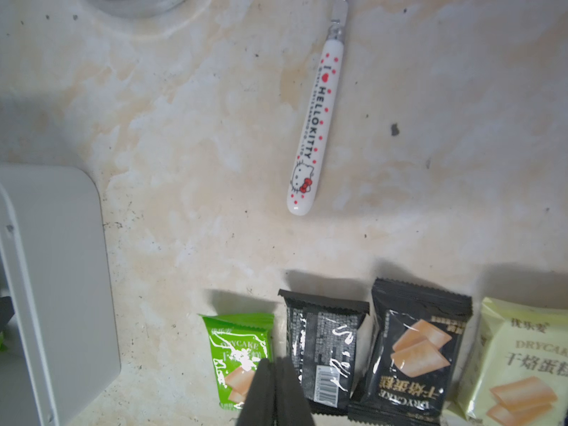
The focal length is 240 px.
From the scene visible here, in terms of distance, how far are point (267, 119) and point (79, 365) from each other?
0.209 m

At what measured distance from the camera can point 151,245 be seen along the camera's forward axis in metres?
0.175

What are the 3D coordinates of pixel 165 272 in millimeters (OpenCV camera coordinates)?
(-90, 42, 177)

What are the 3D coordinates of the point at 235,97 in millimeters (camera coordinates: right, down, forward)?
(-29, -63, 142)

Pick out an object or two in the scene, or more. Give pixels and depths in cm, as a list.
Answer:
- white spotted handle [312, 141]: 12.7 cm

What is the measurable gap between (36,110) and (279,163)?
7.39 inches

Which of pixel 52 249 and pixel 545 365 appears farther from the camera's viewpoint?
pixel 52 249

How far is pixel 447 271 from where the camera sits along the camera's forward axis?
136 mm

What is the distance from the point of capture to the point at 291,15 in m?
0.128

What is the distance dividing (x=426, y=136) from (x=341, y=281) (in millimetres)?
88

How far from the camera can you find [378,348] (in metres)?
0.136

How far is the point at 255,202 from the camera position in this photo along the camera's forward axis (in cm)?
15.2

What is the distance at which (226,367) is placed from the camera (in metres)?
0.163

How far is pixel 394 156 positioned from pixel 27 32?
0.831ft

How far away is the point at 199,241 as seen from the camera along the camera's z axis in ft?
0.544

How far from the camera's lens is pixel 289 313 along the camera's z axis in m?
0.147

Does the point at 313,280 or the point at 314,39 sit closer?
the point at 314,39
